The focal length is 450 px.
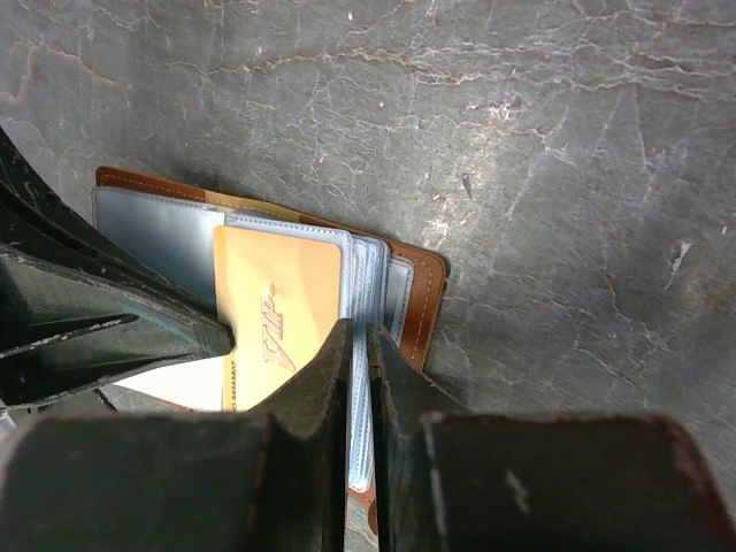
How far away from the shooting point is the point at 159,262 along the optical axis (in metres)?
0.196

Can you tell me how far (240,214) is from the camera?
0.169 m

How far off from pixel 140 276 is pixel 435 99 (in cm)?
12.2

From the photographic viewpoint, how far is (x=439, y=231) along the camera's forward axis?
140 millimetres

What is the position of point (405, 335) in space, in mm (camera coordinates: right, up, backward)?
(13, -19, -150)

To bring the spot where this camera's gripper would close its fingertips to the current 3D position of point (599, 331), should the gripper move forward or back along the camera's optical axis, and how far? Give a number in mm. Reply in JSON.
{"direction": "back", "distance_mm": 27}

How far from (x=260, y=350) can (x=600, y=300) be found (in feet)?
0.392

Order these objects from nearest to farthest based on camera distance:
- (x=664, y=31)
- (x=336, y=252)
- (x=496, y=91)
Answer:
(x=664, y=31) → (x=496, y=91) → (x=336, y=252)

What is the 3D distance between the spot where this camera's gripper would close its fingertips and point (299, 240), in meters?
0.037

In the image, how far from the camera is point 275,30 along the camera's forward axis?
0.157 metres

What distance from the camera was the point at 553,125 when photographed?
0.385ft

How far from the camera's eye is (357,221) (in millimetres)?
155

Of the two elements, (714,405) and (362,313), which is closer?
(714,405)

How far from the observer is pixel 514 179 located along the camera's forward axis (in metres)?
0.126

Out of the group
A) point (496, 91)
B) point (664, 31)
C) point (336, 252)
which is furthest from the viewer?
point (336, 252)

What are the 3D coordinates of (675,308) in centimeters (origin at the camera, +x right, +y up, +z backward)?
(7.8, -0.8, -11.2)

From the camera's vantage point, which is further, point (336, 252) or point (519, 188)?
point (336, 252)

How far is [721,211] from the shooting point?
10.3 centimetres

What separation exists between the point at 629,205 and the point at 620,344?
0.121ft

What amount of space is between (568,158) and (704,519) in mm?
104

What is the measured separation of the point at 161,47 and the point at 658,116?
185 millimetres

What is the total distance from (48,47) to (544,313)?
27.3 centimetres

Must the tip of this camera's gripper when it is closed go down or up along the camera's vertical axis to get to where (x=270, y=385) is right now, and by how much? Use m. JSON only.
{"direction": "down", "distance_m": 0.025}

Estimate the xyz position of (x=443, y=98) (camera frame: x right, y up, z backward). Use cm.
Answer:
(2.3, 5.2, -13.1)

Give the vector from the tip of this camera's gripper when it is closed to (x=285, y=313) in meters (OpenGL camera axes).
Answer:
(-0.027, 0.005, -0.015)

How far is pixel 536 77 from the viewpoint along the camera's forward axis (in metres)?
0.117

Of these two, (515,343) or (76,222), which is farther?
(76,222)
